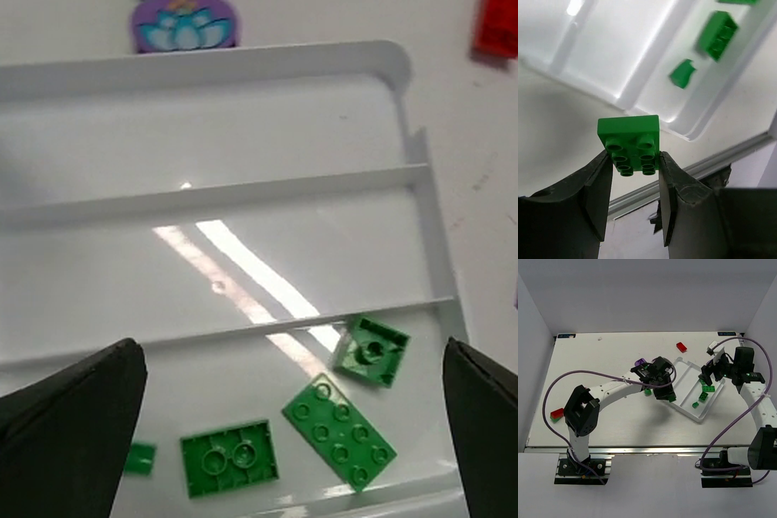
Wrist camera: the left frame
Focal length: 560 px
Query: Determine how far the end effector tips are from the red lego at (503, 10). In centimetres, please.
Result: around 32.8 centimeters
